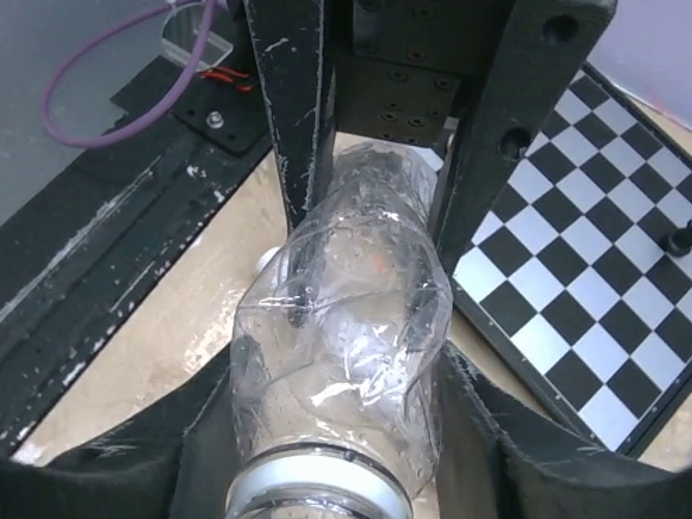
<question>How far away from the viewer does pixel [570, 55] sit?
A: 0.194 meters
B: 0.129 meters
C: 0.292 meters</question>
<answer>B: 0.129 meters</answer>
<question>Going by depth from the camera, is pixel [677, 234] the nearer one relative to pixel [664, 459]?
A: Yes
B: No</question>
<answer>B: No</answer>
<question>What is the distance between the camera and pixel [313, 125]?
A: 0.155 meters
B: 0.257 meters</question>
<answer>A: 0.155 meters</answer>
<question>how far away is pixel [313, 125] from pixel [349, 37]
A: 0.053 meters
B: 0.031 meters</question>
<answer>B: 0.031 meters</answer>
